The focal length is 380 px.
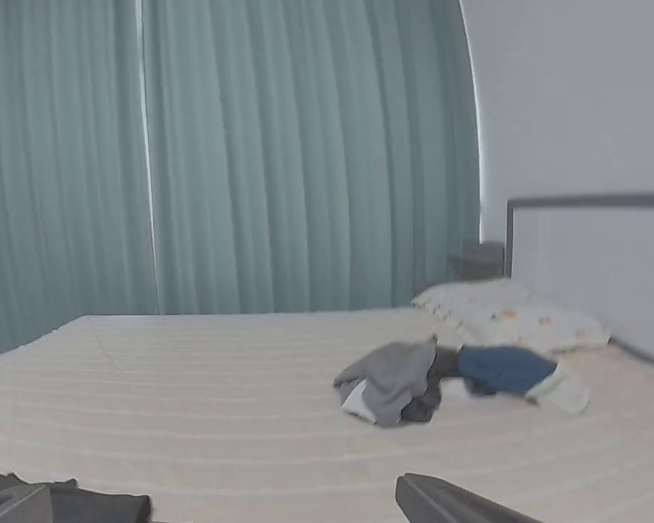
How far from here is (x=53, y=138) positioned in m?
1.654

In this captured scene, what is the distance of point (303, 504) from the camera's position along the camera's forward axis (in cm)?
47.0

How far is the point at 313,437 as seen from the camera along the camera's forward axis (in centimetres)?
64.5

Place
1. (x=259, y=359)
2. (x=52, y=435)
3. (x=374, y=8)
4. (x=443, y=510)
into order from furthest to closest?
(x=374, y=8) > (x=259, y=359) > (x=52, y=435) > (x=443, y=510)

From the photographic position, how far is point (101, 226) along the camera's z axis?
173.1 cm

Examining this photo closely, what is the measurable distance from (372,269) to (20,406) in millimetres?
1631

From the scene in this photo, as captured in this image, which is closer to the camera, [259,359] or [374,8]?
[259,359]

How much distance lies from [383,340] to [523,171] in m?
1.002

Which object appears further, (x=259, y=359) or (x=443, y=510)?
(x=259, y=359)

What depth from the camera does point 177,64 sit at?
1711mm

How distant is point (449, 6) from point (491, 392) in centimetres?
194.5

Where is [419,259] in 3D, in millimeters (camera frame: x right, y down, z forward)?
(481, -12, 2034)

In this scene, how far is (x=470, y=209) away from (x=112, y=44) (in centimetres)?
204.9

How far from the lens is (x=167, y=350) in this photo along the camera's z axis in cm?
108.7

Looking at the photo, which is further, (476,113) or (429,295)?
(476,113)

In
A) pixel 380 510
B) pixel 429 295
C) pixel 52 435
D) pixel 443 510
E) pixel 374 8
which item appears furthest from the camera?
pixel 374 8

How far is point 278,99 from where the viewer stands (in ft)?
5.904

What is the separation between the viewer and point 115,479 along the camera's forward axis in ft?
1.516

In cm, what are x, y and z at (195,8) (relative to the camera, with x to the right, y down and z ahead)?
(-59.3, -132.6, 169.6)

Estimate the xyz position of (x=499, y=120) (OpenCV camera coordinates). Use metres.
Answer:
(0.830, -0.654, 1.759)

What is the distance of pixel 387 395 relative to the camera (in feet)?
2.274

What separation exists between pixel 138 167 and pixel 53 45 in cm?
93.1

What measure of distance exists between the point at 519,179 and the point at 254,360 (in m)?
1.379
